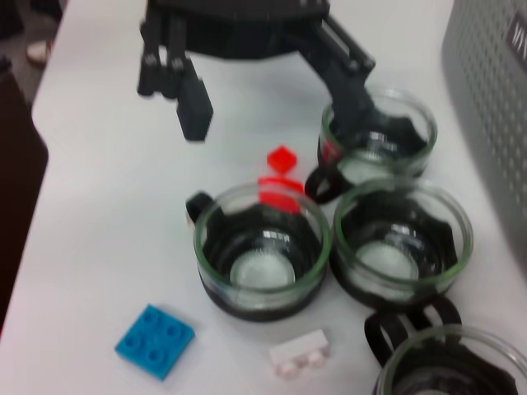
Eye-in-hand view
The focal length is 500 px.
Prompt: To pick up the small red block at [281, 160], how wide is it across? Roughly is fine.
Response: 2 centimeters

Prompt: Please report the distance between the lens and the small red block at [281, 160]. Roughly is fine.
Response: 36 centimeters

